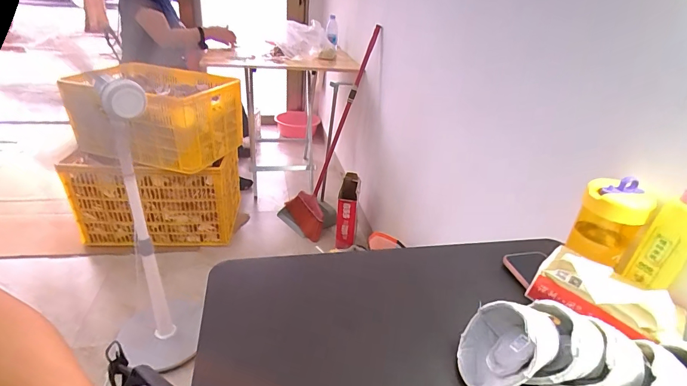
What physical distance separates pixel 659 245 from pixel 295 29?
2.004 metres

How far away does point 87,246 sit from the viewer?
1.684 m

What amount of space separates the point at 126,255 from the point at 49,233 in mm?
511

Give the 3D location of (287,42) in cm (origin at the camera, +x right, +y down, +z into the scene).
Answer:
(-32.3, -86.9, 215.6)

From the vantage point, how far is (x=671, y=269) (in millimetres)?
465

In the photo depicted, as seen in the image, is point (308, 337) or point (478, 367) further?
point (308, 337)

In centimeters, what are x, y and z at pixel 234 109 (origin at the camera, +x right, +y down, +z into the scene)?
(-49.2, -37.9, 168.3)

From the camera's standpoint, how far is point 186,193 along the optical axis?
5.288 ft

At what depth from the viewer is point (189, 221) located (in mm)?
1684

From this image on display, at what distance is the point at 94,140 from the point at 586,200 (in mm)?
1685

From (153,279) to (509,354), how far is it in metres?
1.070

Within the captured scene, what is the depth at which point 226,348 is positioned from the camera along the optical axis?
438 millimetres

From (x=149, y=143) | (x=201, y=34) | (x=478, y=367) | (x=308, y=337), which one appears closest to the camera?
(x=478, y=367)

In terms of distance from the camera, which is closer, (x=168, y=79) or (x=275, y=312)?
(x=275, y=312)

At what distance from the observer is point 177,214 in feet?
5.437

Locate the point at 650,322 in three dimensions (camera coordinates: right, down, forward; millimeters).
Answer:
(347, 147, 421)

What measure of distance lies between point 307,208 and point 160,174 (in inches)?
30.26

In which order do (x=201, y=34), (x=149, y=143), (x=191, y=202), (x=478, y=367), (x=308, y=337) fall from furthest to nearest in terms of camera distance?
1. (x=201, y=34)
2. (x=191, y=202)
3. (x=149, y=143)
4. (x=308, y=337)
5. (x=478, y=367)

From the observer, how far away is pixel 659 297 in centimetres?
40.7

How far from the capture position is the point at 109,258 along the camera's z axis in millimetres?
1611

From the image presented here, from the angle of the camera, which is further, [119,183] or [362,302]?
[119,183]

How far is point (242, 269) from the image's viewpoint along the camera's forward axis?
0.532 metres

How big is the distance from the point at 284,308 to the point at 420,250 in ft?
0.802
